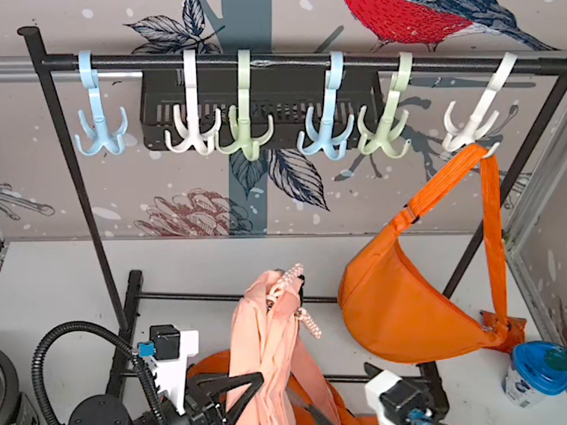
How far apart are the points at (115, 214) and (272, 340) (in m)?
0.71
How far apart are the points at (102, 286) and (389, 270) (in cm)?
48.1
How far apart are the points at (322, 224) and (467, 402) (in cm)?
49.6
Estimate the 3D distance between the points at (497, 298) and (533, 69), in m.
0.37
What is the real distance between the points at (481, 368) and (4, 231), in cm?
105.9
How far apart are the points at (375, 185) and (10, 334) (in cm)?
81.7
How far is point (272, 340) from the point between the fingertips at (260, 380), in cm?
4.9
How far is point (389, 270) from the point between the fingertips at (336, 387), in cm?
31.8
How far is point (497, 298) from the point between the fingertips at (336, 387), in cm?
40.1
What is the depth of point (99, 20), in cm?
91.6
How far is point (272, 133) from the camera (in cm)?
71.2
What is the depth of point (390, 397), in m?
0.49
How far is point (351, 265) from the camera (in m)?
0.87
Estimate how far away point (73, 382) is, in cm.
100.1
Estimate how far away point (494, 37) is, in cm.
93.8
